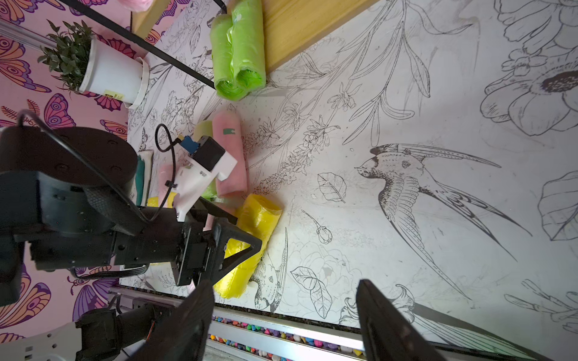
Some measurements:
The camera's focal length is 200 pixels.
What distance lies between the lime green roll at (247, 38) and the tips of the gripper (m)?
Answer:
0.333 meters.
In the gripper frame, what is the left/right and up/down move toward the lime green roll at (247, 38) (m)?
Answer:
0.058 meters left / 0.126 meters up.
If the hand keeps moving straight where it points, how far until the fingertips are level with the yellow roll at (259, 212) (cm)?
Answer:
17.4 centimeters.
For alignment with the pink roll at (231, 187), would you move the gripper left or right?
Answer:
Left.
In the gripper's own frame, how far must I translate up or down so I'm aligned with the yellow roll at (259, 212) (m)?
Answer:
0.083 meters down.
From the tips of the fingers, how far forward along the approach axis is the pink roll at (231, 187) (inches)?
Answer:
8.4 inches.
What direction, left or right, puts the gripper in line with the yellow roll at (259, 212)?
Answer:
Left.
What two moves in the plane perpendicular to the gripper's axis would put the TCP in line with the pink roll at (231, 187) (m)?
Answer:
0.083 meters left / 0.066 meters down.
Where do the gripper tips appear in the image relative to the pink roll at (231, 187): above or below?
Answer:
Below.
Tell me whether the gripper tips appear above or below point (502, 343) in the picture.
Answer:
Above.
